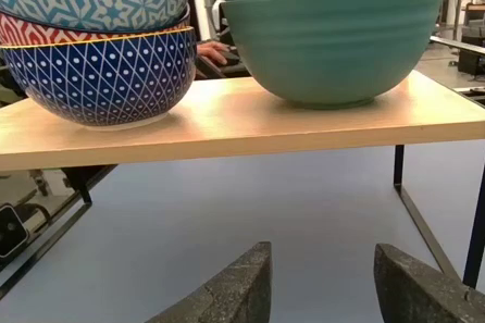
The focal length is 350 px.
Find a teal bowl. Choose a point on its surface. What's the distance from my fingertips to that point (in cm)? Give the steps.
Where the fingertips would meet: pixel (321, 257), depth ~ 10.9 cm
Teal bowl: pixel (332, 44), depth ~ 21.5 cm
Ahead = object depth - fingertip depth = 21.5 - 10.9 = 10.6 cm
Right of the fingertips ~ 1.7 cm
Down from the fingertips ~ -11.2 cm
Total distance = sqrt(ahead**2 + right**2 + down**2) = sqrt(10.6**2 + 1.7**2 + (-11.2)**2) = 15.5 cm
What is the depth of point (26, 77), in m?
0.22
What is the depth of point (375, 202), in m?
0.46
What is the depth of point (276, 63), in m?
0.24
